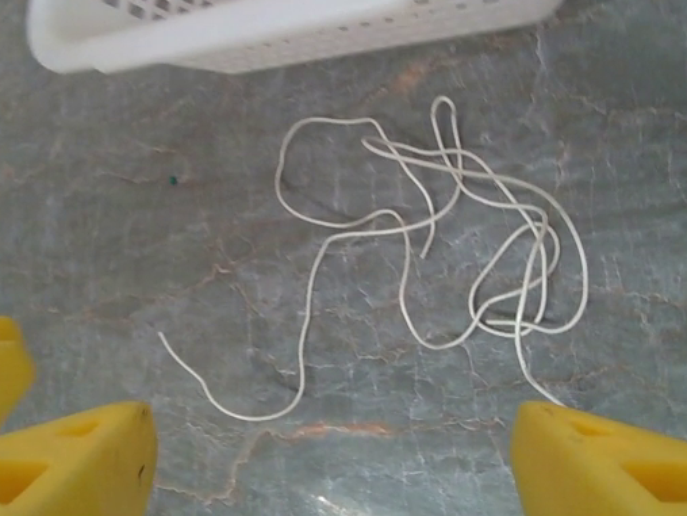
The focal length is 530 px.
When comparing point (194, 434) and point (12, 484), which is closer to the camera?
point (12, 484)

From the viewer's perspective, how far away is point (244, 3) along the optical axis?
0.558 ft

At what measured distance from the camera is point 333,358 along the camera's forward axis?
0.26 meters

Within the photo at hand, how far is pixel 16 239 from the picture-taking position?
42.6 centimetres

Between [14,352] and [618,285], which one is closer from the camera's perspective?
[14,352]

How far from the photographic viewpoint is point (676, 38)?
0.20 meters

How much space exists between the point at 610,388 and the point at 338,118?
0.17m

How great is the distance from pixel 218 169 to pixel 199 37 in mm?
140

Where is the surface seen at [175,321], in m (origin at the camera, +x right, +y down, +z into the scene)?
(-0.102, 0.038, 0.321)

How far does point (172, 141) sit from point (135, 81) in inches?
2.67

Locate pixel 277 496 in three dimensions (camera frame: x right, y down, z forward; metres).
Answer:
(-0.033, 0.119, 0.270)

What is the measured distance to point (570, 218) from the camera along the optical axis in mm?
213

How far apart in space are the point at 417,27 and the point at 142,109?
22.2 centimetres

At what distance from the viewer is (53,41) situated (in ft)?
0.77

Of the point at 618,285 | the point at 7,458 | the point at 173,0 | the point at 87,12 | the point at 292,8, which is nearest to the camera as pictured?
the point at 7,458

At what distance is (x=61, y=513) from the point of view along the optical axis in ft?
0.21

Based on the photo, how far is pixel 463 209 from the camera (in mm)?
236

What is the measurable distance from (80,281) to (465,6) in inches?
12.47

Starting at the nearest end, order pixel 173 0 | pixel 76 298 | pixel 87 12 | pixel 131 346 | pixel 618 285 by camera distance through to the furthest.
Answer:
pixel 618 285 < pixel 87 12 < pixel 173 0 < pixel 131 346 < pixel 76 298

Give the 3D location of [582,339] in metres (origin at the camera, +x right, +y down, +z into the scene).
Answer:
(0.092, 0.031, 0.207)

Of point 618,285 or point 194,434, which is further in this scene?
point 194,434

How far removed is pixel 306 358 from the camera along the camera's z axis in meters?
0.27
